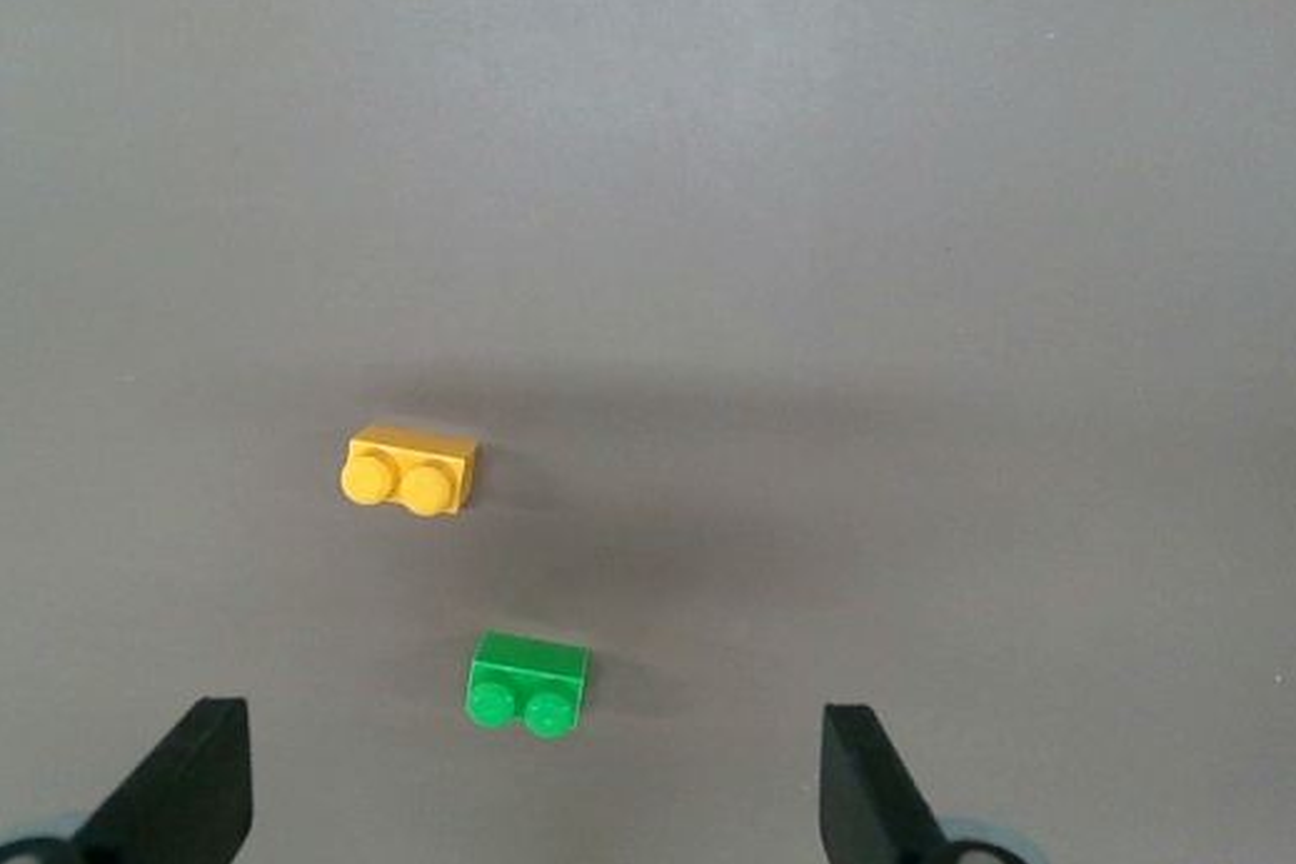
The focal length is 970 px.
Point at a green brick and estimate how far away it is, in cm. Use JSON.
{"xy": [525, 677], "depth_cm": 52.9}
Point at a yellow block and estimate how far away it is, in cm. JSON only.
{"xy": [420, 470], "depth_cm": 50.1}
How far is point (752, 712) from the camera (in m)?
0.568
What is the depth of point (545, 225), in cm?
52.4
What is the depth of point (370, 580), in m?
0.565
